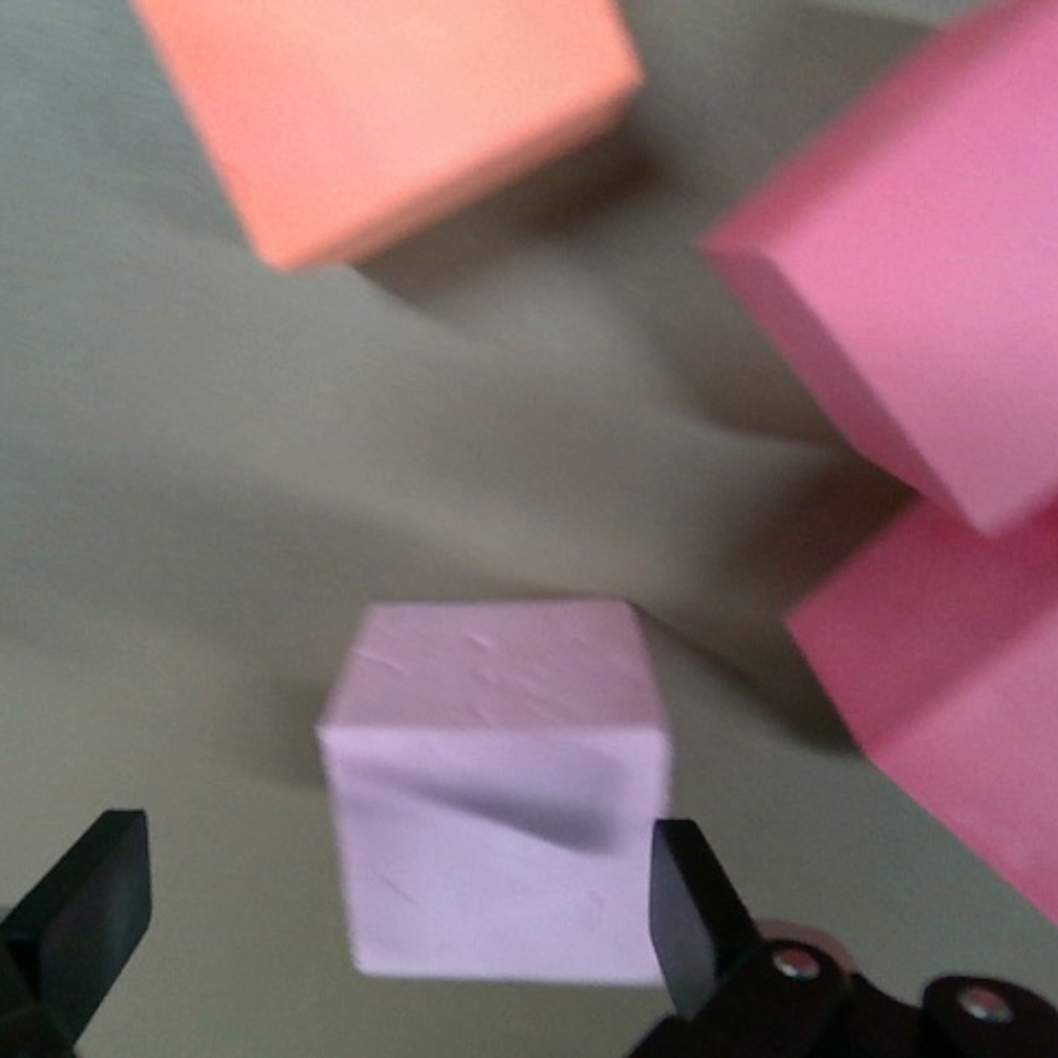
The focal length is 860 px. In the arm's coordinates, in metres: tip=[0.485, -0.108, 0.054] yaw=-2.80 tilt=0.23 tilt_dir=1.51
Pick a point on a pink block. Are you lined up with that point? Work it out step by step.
Pink block: at (497, 794)
Going straight down, the gripper lands at: (401, 856)
Offset right in the picture ≈ 0.019 m
Offset up in the picture ≈ 0.015 m
Picture right, in the arm's axes = (cos(yaw), sin(yaw)) = (cos(-2.80), sin(-2.80)) = (-0.942, -0.335)
Picture up, in the arm's axes = (-sin(yaw), cos(yaw)) = (0.335, -0.942)
Move = offset right · picture right + offset up · picture up = 0.019 · (-0.942, -0.335) + 0.015 · (0.335, -0.942) = (-0.013, -0.020) m
New position = tip + move = (0.485, -0.108) + (-0.013, -0.020) = (0.472, -0.128) m
Length of the move = √((-0.013)² + (-0.020)²) = 0.024 m
Lined up (within 0.02 m)? 0.024 ≥ 0.02, so no
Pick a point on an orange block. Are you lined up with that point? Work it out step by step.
Orange block: at (393, 111)
Going straight down, the gripper lands at: (401, 856)
Offset right in the picture ≈ 0.003 m
Offset up in the picture ≈ 0.132 m
Picture right, in the arm's axes = (cos(yaw), sin(yaw)) = (cos(-2.80), sin(-2.80)) = (-0.942, -0.335)
Picture up, in the arm's axes = (-sin(yaw), cos(yaw)) = (0.335, -0.942)
Move = offset right · picture right + offset up · picture up = 0.003 · (-0.942, -0.335) + 0.132 · (0.335, -0.942) = (0.041, -0.125) m
New position = tip + move = (0.485, -0.108) + (0.041, -0.125) = (0.526, -0.233) m
Length of the move = √(0.041² + (-0.125)²) = 0.132 m
Lined up (within 0.02 m)? 0.132 ≥ 0.02, so no
